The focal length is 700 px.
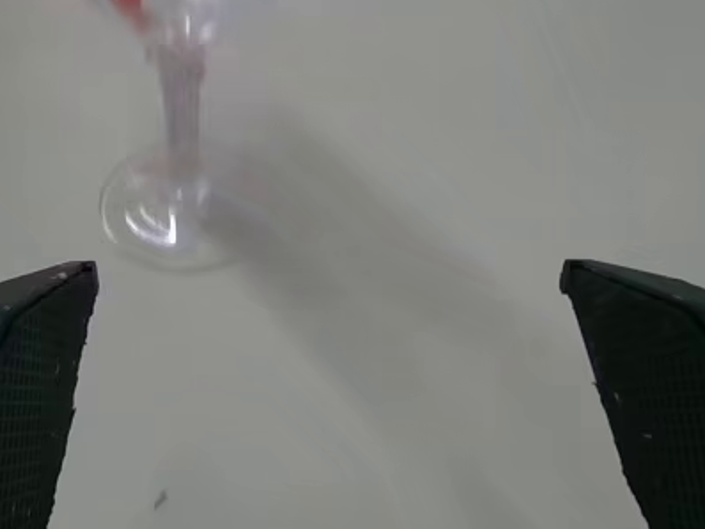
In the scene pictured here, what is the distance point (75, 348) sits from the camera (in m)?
0.093

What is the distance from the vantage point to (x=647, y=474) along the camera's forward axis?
0.090m

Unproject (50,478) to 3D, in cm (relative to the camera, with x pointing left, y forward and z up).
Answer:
(3.6, 8.1, -2.5)

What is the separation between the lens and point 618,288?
95 mm

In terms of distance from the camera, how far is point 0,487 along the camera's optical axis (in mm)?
66

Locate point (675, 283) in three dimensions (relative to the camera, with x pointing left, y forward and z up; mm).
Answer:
(-39, 91, -2)

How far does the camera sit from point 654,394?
88 millimetres

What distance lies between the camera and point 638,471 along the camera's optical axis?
0.301 feet

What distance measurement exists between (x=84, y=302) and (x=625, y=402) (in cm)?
7.3

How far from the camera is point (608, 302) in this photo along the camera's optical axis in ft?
0.322

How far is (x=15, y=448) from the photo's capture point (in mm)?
69

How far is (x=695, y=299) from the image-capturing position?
0.084 meters

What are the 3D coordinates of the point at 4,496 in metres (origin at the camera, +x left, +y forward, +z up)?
(0.034, 0.067, -0.023)
